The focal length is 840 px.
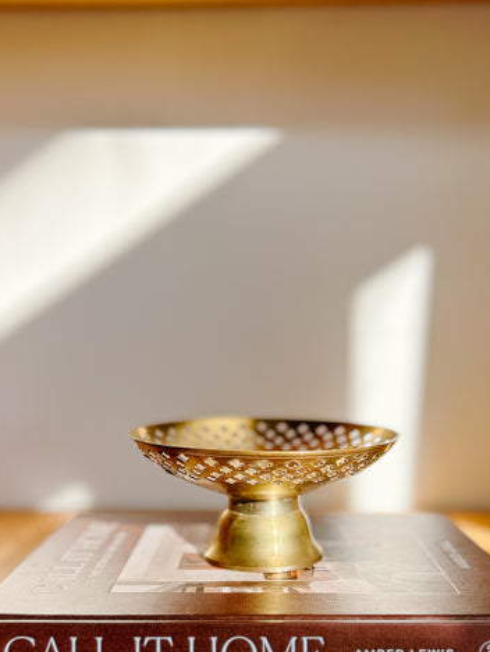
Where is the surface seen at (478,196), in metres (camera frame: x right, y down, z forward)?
(0.28, -0.16, 1.03)

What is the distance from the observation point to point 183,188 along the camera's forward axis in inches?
41.0

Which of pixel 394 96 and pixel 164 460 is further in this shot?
pixel 394 96

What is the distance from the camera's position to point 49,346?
105 cm

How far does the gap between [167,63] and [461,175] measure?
1.25ft

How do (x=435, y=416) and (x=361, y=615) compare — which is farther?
(x=435, y=416)

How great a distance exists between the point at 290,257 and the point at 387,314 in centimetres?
14

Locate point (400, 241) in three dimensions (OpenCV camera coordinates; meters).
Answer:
(0.19, -0.10, 1.03)

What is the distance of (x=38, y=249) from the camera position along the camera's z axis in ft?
3.42

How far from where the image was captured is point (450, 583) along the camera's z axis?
520 mm

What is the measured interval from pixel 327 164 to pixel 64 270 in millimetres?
348

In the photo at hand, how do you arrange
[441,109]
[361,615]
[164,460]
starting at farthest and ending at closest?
[441,109] → [164,460] → [361,615]

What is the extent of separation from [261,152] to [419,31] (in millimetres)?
237

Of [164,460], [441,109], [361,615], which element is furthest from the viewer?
[441,109]

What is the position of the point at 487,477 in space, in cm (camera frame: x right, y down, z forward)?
(30, 19, 103)

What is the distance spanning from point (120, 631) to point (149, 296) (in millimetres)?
632

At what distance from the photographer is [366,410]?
1033 mm

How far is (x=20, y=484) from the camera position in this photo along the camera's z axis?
1.05 metres

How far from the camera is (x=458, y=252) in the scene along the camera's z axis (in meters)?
1.03

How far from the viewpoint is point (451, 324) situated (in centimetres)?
103

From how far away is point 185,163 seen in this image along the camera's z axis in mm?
1041

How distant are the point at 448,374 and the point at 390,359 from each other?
0.25 ft

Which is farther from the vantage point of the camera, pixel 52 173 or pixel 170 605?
pixel 52 173
